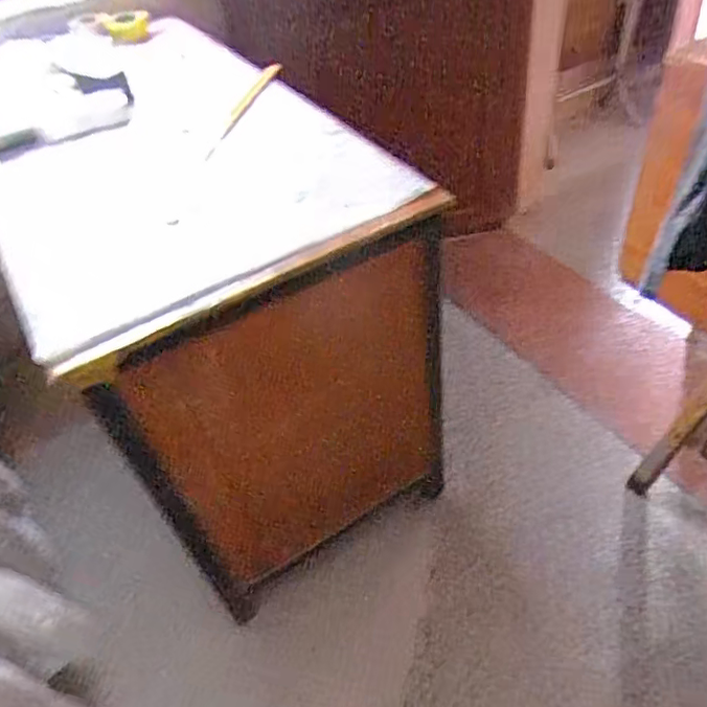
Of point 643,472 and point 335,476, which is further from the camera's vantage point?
point 643,472

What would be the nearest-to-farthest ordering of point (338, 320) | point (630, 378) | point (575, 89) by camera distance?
1. point (338, 320)
2. point (630, 378)
3. point (575, 89)

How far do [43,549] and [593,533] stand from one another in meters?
1.195

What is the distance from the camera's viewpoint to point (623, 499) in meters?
1.437

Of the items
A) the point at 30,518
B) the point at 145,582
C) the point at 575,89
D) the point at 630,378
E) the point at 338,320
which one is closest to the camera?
the point at 338,320

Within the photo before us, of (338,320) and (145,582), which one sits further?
(145,582)

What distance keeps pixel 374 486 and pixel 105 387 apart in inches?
28.55

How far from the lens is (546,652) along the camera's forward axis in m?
1.208

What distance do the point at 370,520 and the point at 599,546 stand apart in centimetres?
53.4

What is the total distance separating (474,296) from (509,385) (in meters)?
0.295

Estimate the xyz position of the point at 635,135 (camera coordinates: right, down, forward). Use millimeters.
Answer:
(1081, -831, 2333)

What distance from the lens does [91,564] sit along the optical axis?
1320 millimetres

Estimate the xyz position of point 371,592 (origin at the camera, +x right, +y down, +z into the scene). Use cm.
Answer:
(4.2, 54.5, 134.7)

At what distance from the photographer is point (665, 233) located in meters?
0.915

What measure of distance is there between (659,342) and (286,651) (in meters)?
1.392

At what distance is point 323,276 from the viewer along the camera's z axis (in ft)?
2.843

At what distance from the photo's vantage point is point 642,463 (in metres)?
1.439

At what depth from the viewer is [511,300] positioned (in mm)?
1849

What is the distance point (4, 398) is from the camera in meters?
1.557

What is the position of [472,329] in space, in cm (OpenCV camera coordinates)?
(36.2, -6.9, 183.2)

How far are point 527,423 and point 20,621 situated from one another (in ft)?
4.109

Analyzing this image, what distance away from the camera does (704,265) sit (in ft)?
3.031
